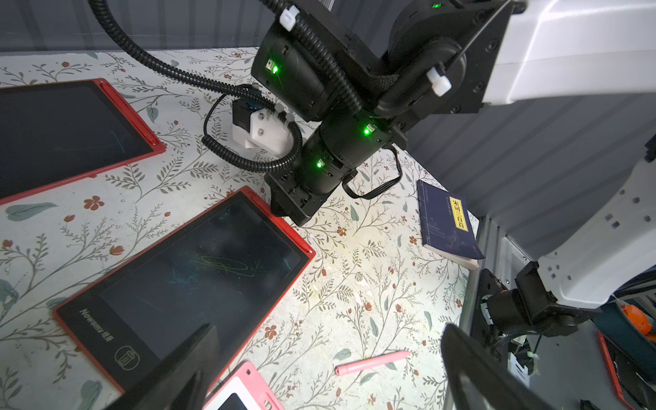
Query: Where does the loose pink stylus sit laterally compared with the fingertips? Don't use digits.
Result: Right fifty-eight millimetres
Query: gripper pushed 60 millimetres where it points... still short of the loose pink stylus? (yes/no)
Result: Yes
